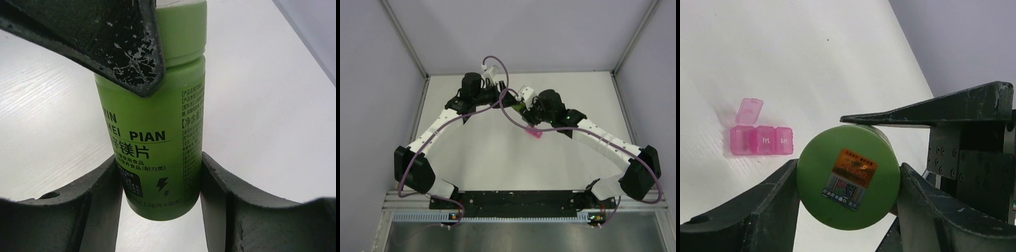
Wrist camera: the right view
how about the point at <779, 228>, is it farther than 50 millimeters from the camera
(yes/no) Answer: yes
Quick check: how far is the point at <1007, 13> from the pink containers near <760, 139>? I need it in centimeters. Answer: 58.4
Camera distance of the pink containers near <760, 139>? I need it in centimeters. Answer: 37.2
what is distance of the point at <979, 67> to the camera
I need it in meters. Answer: 0.701
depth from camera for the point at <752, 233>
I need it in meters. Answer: 0.075
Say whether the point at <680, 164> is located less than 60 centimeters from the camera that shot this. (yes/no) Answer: yes
